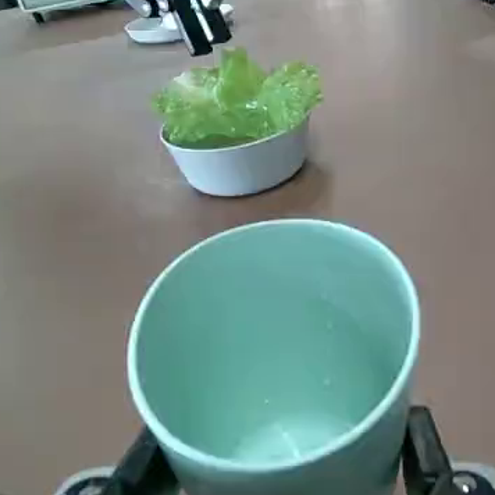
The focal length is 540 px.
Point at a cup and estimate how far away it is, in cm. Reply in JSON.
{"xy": [273, 339], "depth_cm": 16.4}
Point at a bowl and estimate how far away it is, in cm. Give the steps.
Location: (248, 168)
Edges: (177, 163), (306, 155)
Size in the image = √((306 − 177)² + (163 − 155)²) = 129 px
Physical size ≈ 9.7 cm
Depth = focal length × physical size / size in the image = 540 × 9.7 / 129 = 40.6 cm
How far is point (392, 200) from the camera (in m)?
0.376
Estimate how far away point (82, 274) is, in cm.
35.1
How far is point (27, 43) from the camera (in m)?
1.008
